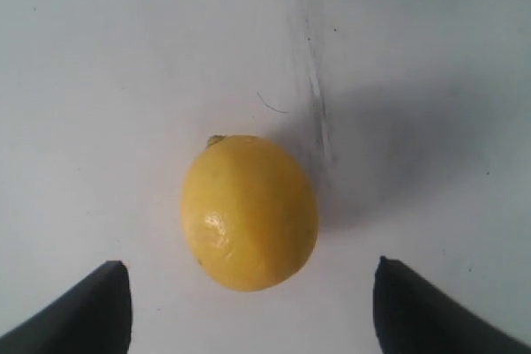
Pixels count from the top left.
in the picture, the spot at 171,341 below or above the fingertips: below
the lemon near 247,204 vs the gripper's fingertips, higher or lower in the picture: higher
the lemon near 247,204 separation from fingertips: 4.7 cm
